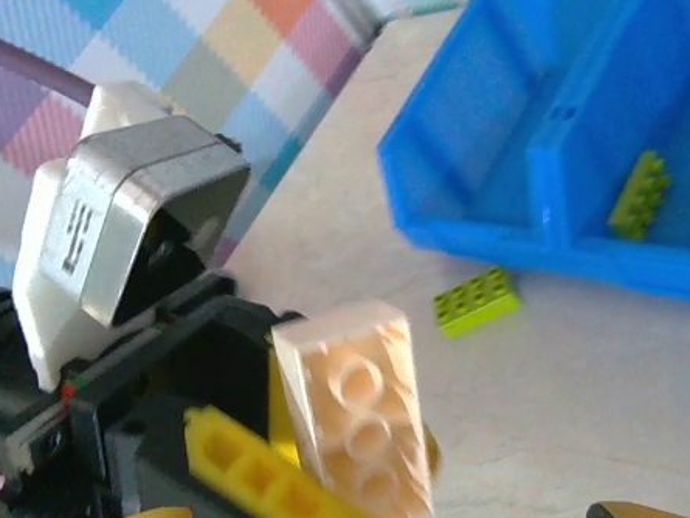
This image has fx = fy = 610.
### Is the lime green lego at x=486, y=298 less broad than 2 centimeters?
No.

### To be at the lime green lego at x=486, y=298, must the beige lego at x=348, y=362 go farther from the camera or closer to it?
farther

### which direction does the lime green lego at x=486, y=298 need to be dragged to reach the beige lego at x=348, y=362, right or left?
left

